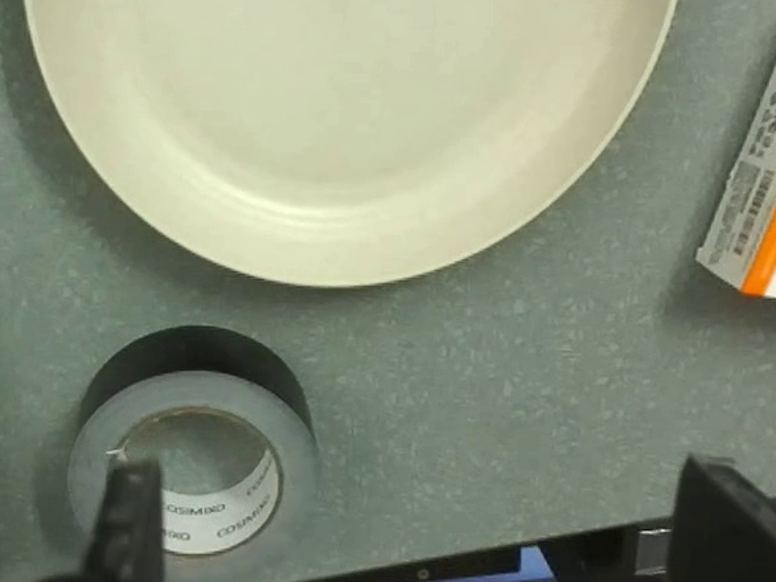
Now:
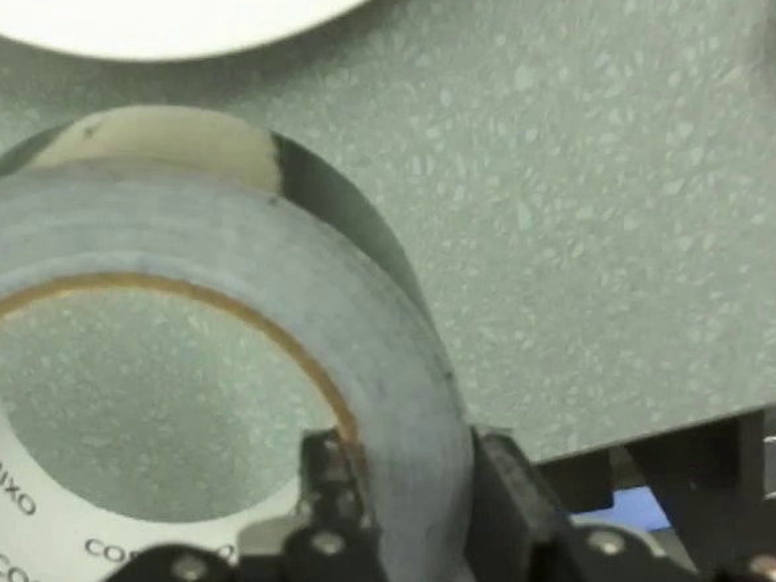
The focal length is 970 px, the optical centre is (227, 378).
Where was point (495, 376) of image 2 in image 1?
[474, 487]
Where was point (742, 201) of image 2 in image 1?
[642, 393]
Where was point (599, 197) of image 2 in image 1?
[556, 382]
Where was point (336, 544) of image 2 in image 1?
on the gripper
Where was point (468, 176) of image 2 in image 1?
[475, 361]
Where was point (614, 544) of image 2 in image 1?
on the gripper
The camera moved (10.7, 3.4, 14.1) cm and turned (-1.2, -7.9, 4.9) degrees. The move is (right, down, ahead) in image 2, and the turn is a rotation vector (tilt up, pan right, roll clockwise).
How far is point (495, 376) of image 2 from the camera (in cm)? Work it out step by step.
Match in image 1: (474, 487)
Lens distortion: small
Without the rotation = (474, 487) rotated by (1.2, 7.9, -4.9) degrees = (630, 443)
Parallax in x = 630 - 495 = 135 px
Pixels from centre = 630 - 227 = 403 px
Depth = (focal length · move right - pixels from centre · move ahead) / parallax = (970 · 10.7 - 403 · 14.1) / 135 = (10379 - 5682.3) / 135 = 4696.7 / 135 = 34.8 cm
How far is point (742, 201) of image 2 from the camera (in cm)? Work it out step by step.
Match in image 1: (642, 393)
Lens distortion: small
Without the rotation = (642, 393) rotated by (1.2, 7.9, -4.9) degrees = (810, 329)
Parallax in y = 329 - 201 = 128 px
Pixels from centre = 329 - 378 = -49 px
Depth = (focal length · move down - pixels from centre · move ahead) / parallax = (970 · 3.4 - (-49) · 14.1) / 128 = (3298 - (-690.9)) / 128 = 3988.9 / 128 = 31.2 cm
